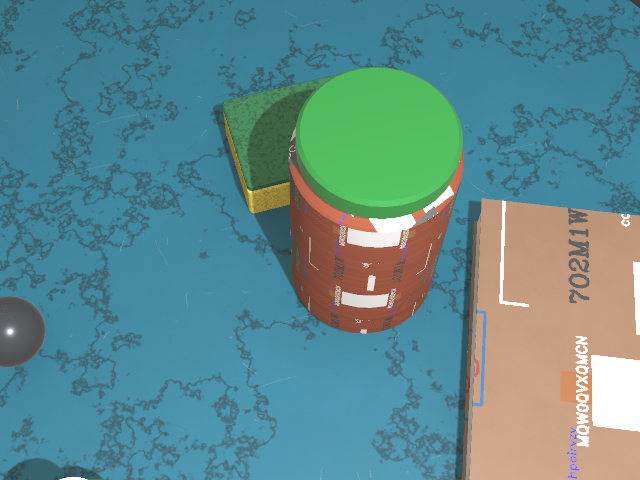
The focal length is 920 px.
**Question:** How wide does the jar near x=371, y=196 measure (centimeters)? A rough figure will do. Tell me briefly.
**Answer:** The breadth of the jar near x=371, y=196 is about 8 cm.

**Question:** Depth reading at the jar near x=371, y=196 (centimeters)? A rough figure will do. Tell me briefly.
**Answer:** From the viewpoint of this photo, the jar near x=371, y=196 is 41 cm away.

